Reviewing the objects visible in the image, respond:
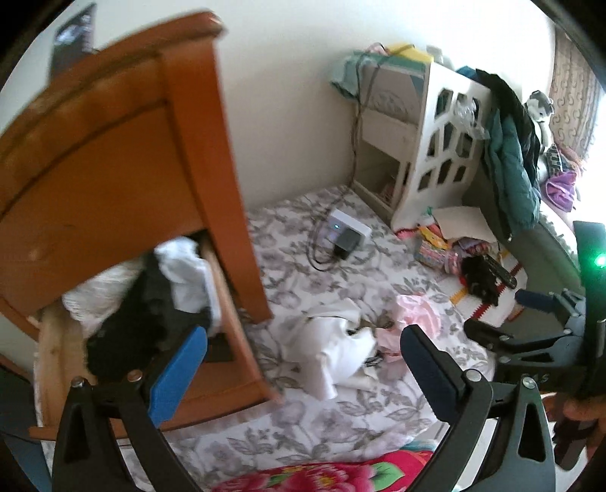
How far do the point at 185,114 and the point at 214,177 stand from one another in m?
0.071

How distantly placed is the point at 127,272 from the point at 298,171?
557 millimetres

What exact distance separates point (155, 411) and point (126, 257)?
226 millimetres

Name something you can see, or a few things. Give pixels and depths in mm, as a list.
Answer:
- drawer (144, 322): 237 mm

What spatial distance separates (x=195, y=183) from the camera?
0.652ft

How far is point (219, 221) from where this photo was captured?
0.246m

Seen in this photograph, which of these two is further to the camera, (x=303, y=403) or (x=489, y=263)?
(x=489, y=263)

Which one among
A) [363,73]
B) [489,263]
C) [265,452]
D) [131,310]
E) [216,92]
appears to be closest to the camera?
[216,92]

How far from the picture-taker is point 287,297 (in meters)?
0.491

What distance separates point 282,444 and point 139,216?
0.402 metres

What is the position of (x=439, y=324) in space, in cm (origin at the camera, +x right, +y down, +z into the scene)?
(30.1, 14.2, 43.5)

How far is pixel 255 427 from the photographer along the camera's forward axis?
0.326 metres

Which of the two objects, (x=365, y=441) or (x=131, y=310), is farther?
(x=365, y=441)

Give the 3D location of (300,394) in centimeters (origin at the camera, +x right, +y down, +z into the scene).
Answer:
(-0.3, 24.2, 36.7)

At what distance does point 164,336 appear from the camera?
0.241m

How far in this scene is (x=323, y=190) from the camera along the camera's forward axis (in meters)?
0.721

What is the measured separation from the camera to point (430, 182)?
570 millimetres

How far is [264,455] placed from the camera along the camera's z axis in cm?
29.3
